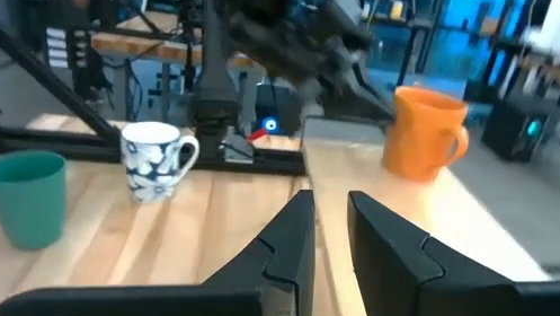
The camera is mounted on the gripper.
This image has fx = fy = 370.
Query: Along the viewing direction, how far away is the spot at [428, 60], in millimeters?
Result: 4601 mm
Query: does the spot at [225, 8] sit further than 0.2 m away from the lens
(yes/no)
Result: Yes
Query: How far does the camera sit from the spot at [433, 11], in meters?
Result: 4.463 m
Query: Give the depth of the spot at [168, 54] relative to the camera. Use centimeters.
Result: 158.9 cm
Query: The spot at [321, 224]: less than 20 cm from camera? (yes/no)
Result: No
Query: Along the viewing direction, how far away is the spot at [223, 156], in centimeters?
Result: 69.5 cm
